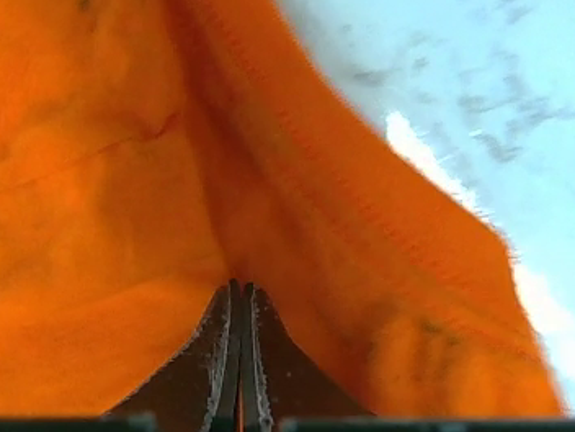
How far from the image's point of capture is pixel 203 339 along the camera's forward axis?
109 millimetres

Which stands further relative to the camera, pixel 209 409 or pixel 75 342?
pixel 75 342

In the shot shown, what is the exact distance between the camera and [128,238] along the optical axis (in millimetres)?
150

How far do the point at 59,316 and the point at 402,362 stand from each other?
0.275 ft

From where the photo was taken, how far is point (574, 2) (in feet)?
0.457

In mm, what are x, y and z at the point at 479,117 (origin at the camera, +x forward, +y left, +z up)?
(145, -43, 22)

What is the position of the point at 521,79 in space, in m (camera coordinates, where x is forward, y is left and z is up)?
(0.143, -0.051, 0.030)

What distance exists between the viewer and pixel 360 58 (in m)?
0.143

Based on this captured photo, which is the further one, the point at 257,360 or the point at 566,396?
the point at 566,396

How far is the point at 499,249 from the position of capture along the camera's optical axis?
0.491 ft

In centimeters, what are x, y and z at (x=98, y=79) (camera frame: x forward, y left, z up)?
(14.4, 4.3, 3.1)

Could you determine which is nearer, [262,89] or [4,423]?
[4,423]

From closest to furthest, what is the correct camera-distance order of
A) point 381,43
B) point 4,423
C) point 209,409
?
point 4,423
point 209,409
point 381,43

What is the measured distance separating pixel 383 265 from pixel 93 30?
0.086m

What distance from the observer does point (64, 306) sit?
15.3 centimetres

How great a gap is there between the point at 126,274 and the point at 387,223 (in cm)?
6.3

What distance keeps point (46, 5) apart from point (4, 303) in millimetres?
71

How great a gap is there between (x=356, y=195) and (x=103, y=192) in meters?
0.059

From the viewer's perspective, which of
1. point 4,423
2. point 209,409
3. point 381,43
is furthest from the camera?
point 381,43

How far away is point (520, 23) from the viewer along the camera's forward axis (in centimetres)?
14.1

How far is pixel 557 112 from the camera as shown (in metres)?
0.144

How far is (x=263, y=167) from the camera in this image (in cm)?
14.9

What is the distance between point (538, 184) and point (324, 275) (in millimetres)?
53
